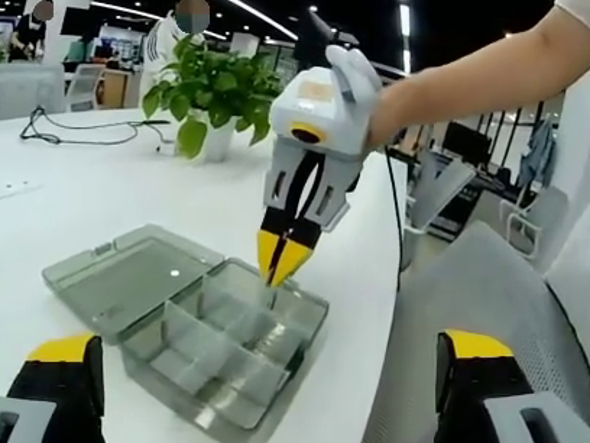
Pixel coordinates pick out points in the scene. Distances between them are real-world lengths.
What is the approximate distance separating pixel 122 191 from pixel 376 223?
524 mm

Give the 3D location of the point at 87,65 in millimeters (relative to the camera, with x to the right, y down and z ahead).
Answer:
(-1825, -1376, 1982)

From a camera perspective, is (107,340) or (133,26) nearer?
(107,340)

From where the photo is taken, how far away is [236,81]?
24.60 inches

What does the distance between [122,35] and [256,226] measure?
5798mm

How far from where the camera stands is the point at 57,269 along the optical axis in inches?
8.76

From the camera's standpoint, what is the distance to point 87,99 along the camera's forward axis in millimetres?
2235

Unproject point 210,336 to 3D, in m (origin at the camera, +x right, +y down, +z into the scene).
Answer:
(-0.061, 0.087, 0.210)

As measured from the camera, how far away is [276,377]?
197 mm

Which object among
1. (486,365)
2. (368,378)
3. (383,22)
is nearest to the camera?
(486,365)

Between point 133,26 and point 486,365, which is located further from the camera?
point 133,26

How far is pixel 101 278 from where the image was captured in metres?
0.25

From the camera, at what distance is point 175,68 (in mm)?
629

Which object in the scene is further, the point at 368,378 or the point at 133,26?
the point at 133,26

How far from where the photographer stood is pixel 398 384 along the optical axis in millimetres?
265

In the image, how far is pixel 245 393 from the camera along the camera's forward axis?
0.721 feet

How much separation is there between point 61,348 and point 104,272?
0.21m

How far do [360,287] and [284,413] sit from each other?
9.31 inches

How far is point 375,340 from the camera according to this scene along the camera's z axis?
324 mm

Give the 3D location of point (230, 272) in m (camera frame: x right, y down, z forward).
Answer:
(-0.068, 0.055, 0.315)

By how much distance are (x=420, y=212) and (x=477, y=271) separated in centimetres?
117.4

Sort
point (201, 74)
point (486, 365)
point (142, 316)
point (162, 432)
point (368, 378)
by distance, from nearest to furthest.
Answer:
point (486, 365), point (162, 432), point (142, 316), point (368, 378), point (201, 74)

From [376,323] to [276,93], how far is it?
0.58 meters
